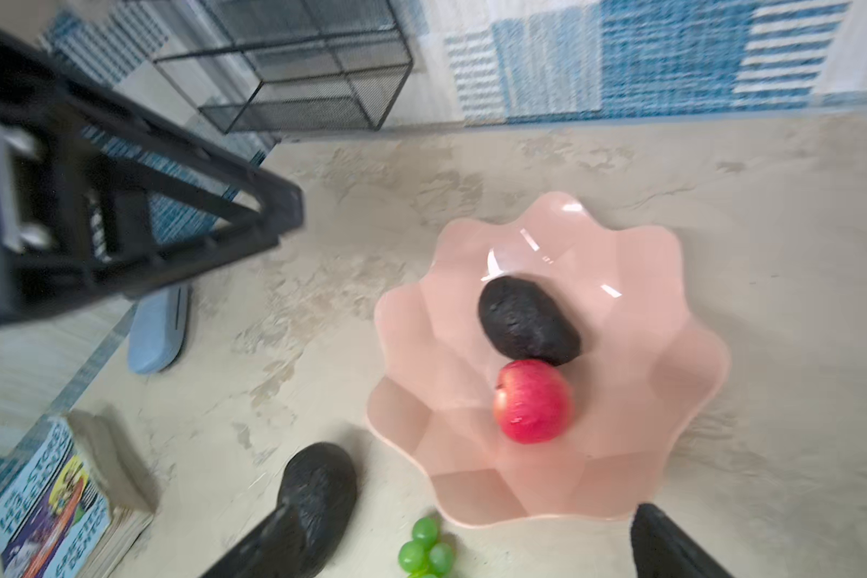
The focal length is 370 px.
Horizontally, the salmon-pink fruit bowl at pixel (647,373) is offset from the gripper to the right.
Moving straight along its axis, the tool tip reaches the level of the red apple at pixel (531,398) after 13 cm.
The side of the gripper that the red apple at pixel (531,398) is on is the right.
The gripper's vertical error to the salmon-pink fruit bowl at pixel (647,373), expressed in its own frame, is 6 cm down.
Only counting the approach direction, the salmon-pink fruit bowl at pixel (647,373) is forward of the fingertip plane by 16 cm.
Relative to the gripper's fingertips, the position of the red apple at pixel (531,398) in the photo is higher.
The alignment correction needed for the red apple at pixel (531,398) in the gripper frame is 5 cm right and 6 cm down.
